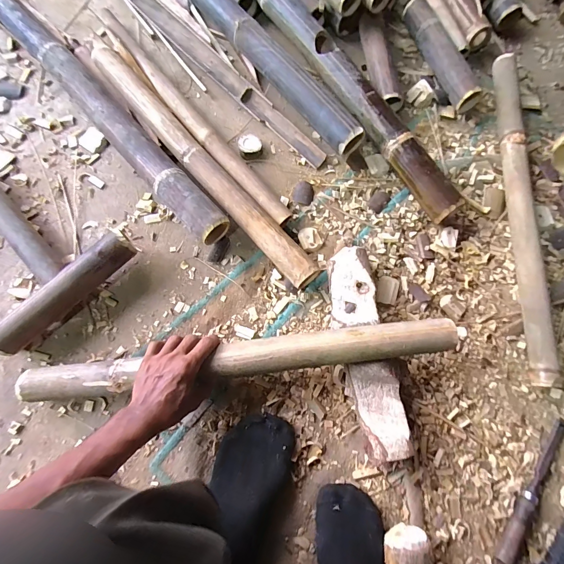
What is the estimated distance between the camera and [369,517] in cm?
48.7

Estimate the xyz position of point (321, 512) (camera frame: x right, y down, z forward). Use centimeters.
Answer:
(5.8, 33.8, 48.5)

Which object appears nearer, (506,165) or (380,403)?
(380,403)

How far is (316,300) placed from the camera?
1.949ft

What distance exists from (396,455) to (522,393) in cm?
26.6

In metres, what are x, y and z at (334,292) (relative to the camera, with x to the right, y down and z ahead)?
(0.089, 0.018, 0.565)

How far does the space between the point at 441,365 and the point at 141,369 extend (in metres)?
0.49

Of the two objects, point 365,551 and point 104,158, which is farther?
point 104,158

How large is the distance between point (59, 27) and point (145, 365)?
31.34 inches

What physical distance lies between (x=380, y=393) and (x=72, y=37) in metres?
0.97

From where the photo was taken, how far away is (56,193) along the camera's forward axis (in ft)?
2.10

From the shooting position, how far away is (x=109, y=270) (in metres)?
0.56

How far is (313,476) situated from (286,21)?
868 mm

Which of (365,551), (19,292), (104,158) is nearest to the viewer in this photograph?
(365,551)

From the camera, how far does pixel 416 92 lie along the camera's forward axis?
700 mm

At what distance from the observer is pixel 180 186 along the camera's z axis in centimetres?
57.6

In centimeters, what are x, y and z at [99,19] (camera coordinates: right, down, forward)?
(-39.0, -56.0, 70.4)

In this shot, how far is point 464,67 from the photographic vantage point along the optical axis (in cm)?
65.6

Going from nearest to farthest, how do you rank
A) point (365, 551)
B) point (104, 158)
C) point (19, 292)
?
point (365, 551)
point (19, 292)
point (104, 158)

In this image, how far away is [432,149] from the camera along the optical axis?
0.68 m

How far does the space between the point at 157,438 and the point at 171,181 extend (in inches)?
16.90

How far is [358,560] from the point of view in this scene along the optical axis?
0.47 meters

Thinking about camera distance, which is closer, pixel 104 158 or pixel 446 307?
pixel 446 307
